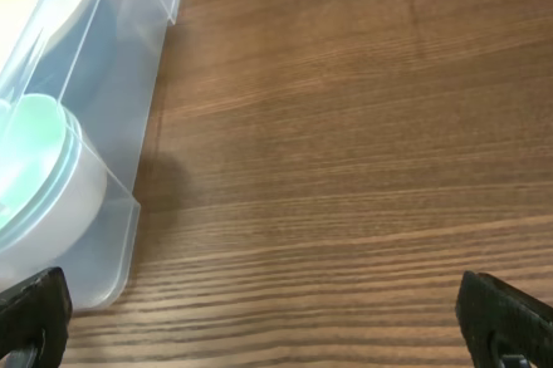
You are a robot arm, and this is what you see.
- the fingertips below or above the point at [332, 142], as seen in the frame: below
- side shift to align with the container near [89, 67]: left by 11.8 cm
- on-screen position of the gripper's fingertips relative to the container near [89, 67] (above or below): below
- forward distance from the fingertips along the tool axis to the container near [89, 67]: 18.2 cm
